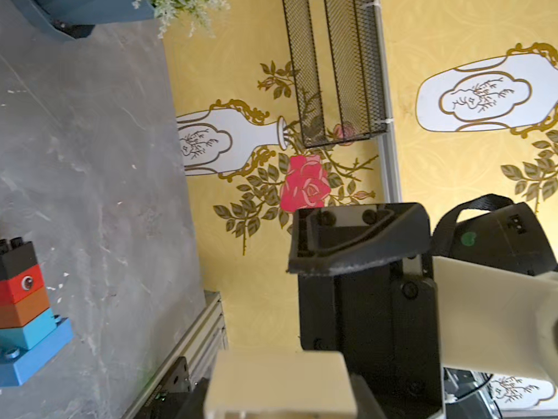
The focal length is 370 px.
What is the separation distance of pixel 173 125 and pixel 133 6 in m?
0.34

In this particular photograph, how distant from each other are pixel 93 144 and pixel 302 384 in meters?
0.45

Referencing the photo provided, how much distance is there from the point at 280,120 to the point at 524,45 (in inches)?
18.59

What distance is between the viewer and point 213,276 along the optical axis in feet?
2.73

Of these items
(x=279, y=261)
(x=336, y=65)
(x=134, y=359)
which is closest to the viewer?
(x=134, y=359)

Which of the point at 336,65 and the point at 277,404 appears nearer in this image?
the point at 277,404

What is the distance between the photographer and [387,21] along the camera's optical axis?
2.286 ft

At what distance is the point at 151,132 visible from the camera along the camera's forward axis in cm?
60.3

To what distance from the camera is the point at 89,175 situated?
1.441 feet

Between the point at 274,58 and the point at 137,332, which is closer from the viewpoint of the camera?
the point at 137,332

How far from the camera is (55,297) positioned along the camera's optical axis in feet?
1.22

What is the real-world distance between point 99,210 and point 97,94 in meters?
0.14

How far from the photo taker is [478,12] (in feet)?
2.22

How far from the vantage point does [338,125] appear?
74.2 centimetres

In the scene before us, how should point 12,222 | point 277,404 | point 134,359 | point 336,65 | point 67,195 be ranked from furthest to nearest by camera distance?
point 336,65 > point 134,359 > point 67,195 > point 12,222 > point 277,404

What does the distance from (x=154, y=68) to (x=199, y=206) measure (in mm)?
285

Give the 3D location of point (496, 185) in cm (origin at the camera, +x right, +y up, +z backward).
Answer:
(42.4, 4.6, -73.0)

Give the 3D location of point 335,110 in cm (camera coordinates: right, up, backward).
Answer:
(11.2, 18.9, -73.8)

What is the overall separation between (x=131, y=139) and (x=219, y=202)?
284 mm

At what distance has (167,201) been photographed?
2.096 feet

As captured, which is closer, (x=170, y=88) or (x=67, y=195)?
(x=67, y=195)

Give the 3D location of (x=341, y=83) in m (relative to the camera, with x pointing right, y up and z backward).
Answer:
(0.112, 0.214, -0.658)

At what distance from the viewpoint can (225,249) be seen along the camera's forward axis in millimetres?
818
